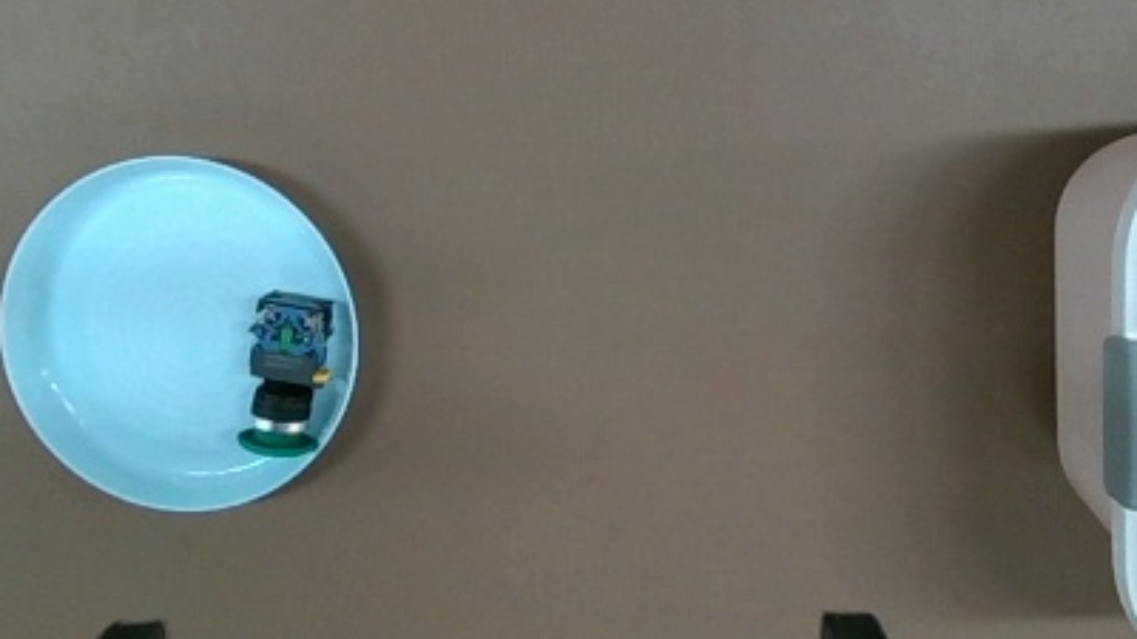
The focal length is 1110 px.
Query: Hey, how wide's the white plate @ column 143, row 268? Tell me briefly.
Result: The span of the white plate @ column 143, row 268 from edge to edge is 18.4 centimetres.
